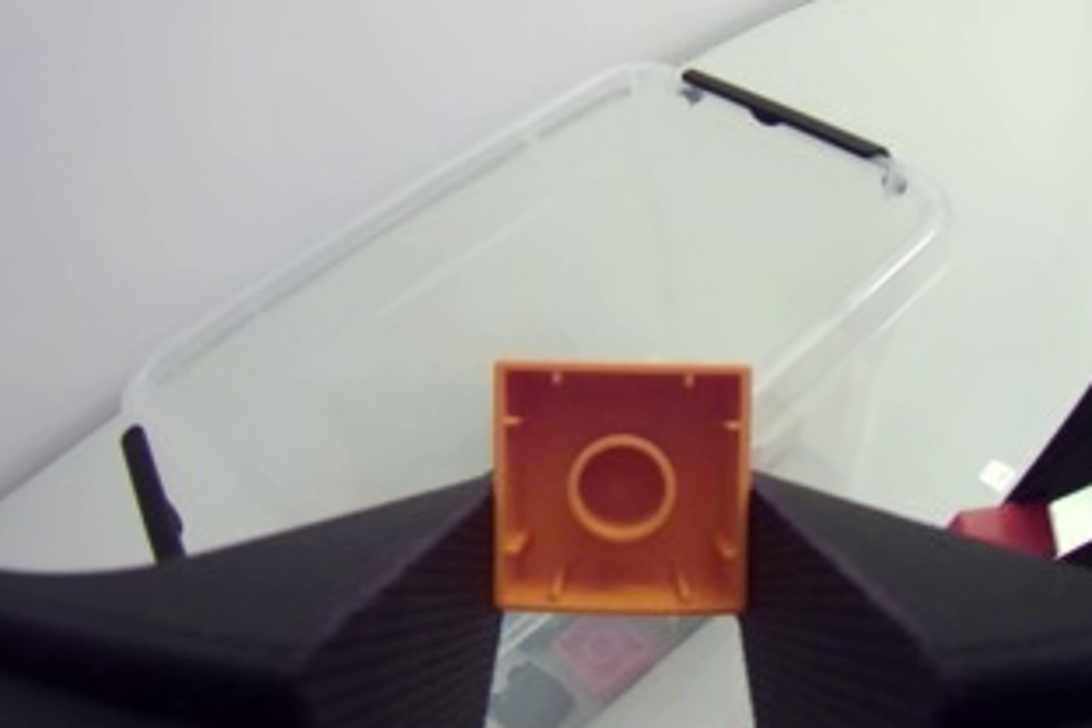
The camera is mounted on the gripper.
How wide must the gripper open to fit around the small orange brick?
Roughly 32 mm

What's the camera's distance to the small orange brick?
Roughly 97 mm

